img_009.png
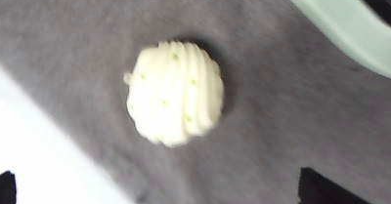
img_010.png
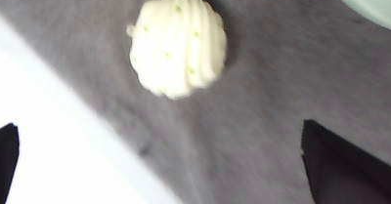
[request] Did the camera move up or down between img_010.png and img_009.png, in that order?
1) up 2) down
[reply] 1)
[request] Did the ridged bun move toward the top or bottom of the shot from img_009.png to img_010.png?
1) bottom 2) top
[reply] 2)
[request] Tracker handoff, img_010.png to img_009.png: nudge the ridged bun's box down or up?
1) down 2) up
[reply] 1)
